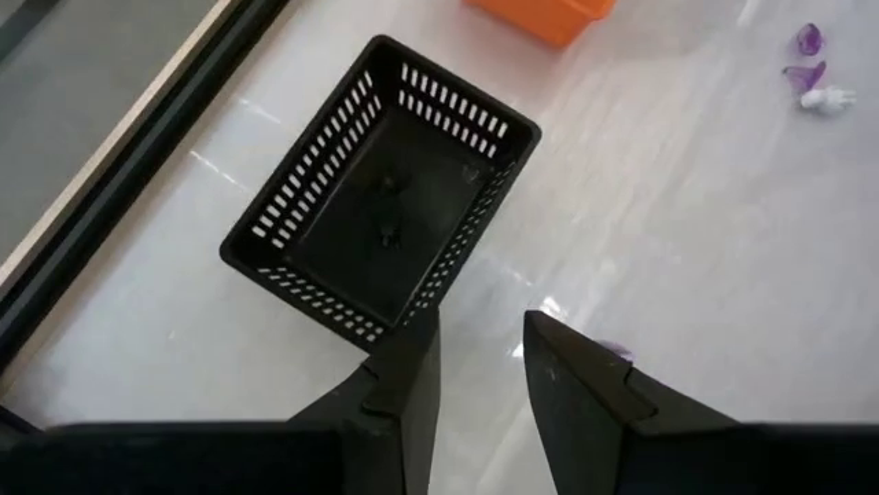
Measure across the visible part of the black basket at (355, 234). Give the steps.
True span: about 15.5 cm
Edge pixels: (305, 313), (455, 76)
Apparent span = sqrt((455 - 305)^2 + (313 - 76)^2) = 280 px
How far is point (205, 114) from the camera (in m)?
0.30
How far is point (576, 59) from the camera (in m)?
0.32
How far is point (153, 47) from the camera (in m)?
1.15
